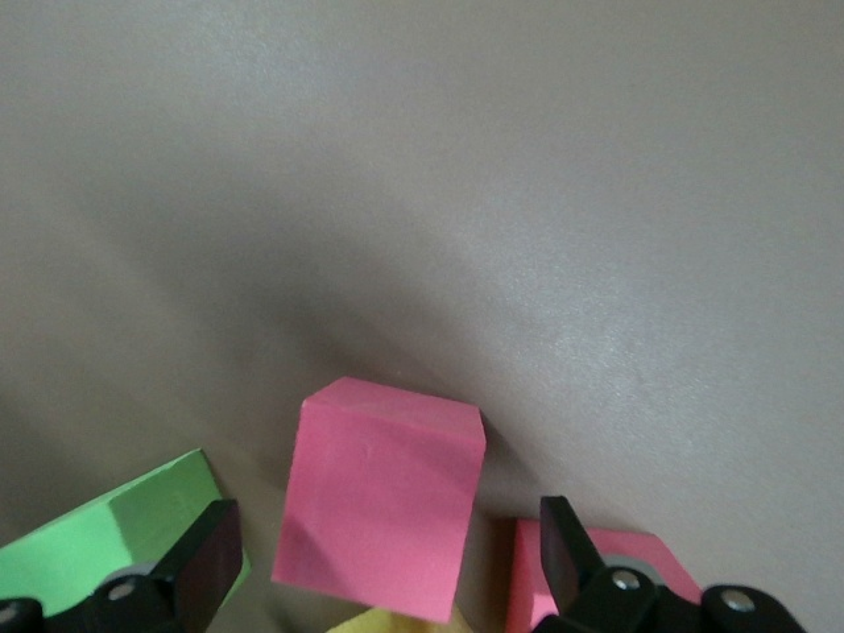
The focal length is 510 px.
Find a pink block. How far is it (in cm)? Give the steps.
Pixel: (388, 458)
Opposite edges: (290, 478), (470, 515)
Span in pixels = sqrt((470 - 290)**2 + (515 - 478)**2) = 184 px
Physical span ~ 5.5 cm
Distance from the camera = focal length * physical span / span in pixels = 510 * 5.5 / 184 = 15.2 cm
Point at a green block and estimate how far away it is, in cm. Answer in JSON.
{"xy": [129, 526], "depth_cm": 17.1}
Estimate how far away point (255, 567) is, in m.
0.22
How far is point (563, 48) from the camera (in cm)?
20.4
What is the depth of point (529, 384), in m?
0.21
